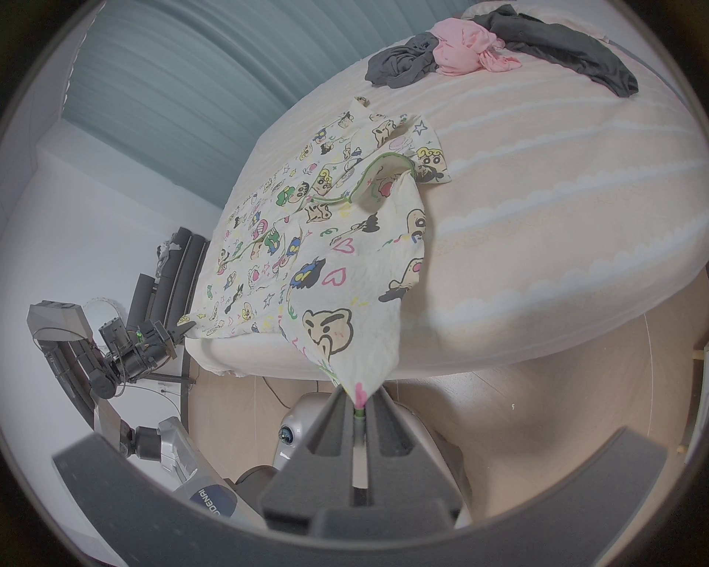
How far does pixel (448,425) lie from the point of view of this shot? Round it. Around 41 cm.
What depth does the camera see pixel (404,334) at? Round it. Depth: 16 cm.
How far away does pixel (201,246) sit from the point where this was shot? Round it. 180 cm, roughly.
Length of the straight line joining pixel (321,161) and pixel (355,128)? Round it. About 9 cm apart.
which one closer to camera, pixel (246,258) or pixel (355,128)? Pixel (355,128) is nearer.
how far away is pixel (448,425) from pixel (404,334)
Round it. About 46 cm apart.
